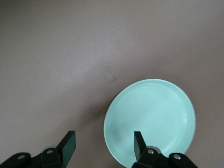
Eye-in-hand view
* **the plate at column 151, row 118 camera distance (inches):** 12
* **the point at column 154, row 50 range from camera (inches):** 12
* **measured depth of the point at column 147, row 87 (inches):** 11
* **lens-to-point at column 210, row 69 distance (inches):** 12
